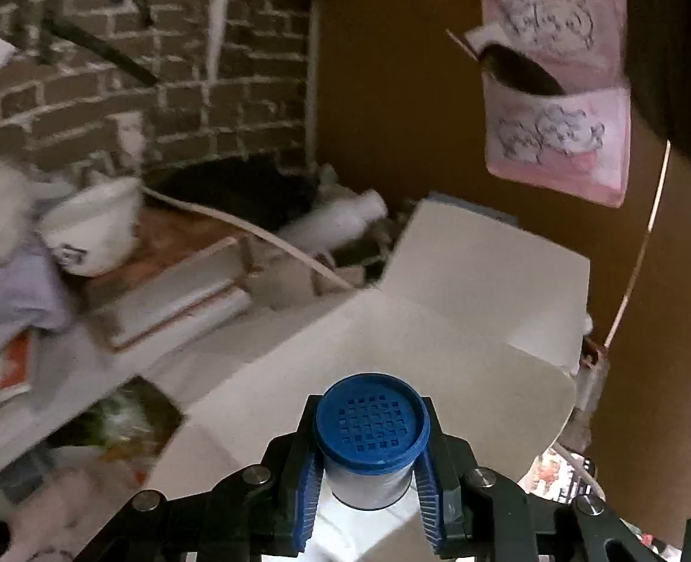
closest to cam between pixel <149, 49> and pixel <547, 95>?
Measured from the camera, the closer of pixel <149, 49> and pixel <547, 95> is pixel <547, 95>.
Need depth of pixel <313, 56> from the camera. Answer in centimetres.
Pixel <313, 56> lies at roughly 62.8 cm from the camera.
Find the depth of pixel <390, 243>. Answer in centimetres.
The distance between the lens and pixel <390, 243> is 47.8 cm.
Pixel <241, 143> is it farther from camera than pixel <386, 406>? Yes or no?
yes
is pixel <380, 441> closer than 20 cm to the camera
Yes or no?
yes
